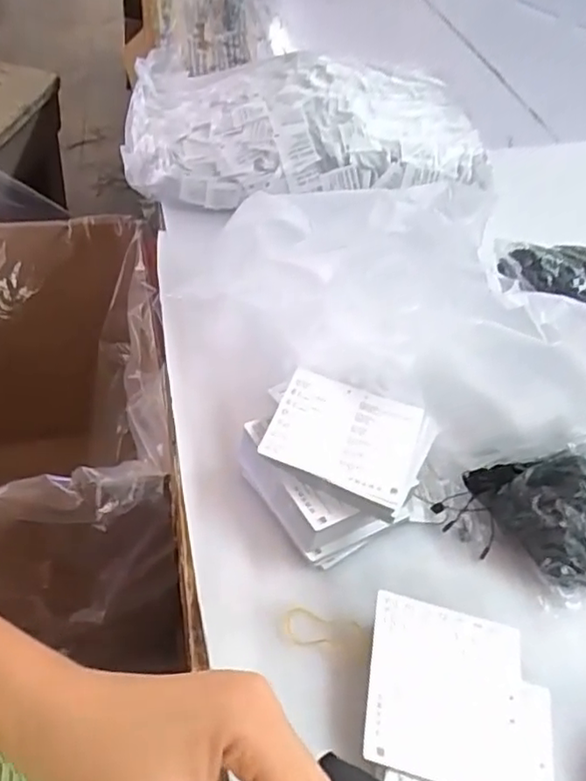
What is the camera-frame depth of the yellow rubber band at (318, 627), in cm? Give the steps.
Edge pixels: (281, 618), (362, 639)
True span across the line of sight ≈ 5.5 cm
Span in the image = sqrt((362 - 281)^2 + (639 - 618)^2) = 84 px
Focal length ≈ 620 px
Distance = focal length * true span / span in the image = 620 * 5.5 / 84 = 40.6 cm
